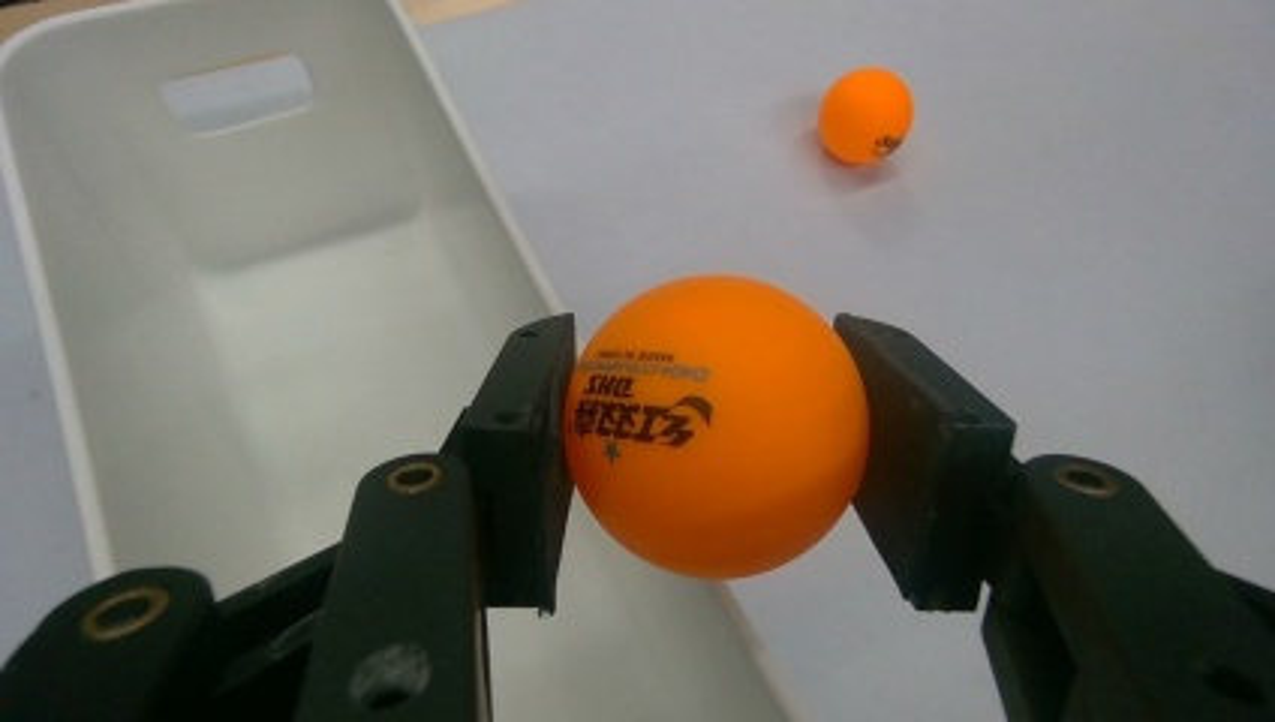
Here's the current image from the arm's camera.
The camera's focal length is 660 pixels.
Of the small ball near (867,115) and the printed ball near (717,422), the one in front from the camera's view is the printed ball.
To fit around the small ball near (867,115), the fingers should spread 4 cm.
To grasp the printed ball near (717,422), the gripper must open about 4 cm.
